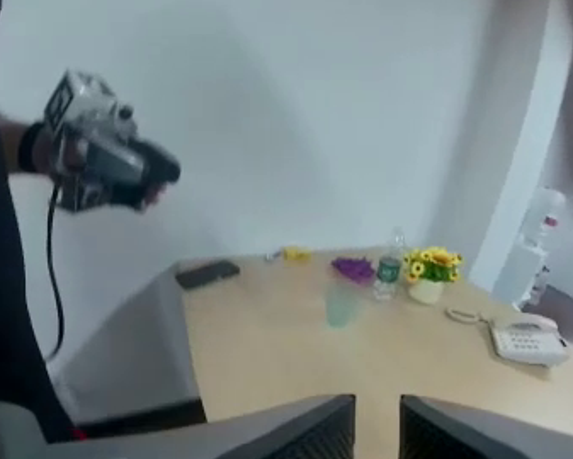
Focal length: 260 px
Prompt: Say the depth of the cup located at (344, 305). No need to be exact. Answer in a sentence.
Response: The cup located at (344, 305) sits 553 mm from the camera.

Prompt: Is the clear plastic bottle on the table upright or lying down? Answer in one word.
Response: Upright

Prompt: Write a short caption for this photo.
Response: Tabletop with assorted household objects

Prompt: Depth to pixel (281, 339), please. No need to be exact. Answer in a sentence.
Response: Pixel (281, 339) sits 520 mm from the camera.

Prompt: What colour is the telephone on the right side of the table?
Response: White

